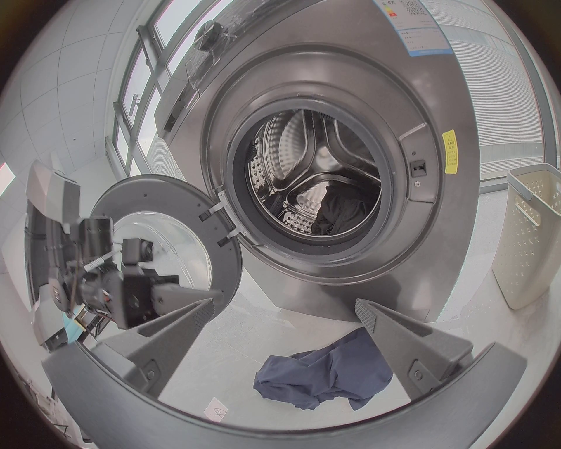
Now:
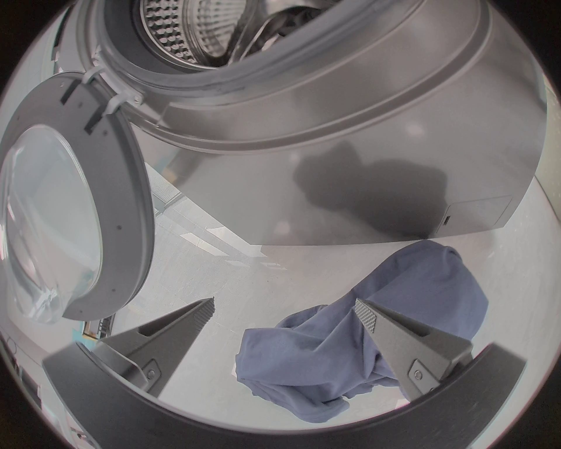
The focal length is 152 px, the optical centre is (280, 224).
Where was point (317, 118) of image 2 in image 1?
[325, 277]
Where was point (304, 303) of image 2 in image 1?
[304, 348]
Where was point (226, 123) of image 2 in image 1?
[289, 265]
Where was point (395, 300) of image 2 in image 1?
[348, 350]
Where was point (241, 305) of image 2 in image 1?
[262, 343]
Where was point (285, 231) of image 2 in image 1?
[300, 304]
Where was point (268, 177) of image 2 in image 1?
[301, 286]
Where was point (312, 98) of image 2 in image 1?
[324, 272]
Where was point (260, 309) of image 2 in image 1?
[276, 348]
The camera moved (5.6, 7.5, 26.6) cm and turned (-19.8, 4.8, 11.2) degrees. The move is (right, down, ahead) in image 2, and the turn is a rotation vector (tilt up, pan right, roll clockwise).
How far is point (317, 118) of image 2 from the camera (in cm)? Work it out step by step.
In image 1: (325, 277)
Lens distortion: too large to triangulate
Depth ≈ 11.6 cm
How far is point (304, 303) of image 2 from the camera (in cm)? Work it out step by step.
In image 1: (304, 348)
Lens distortion: too large to triangulate
Depth ≈ 28.2 cm
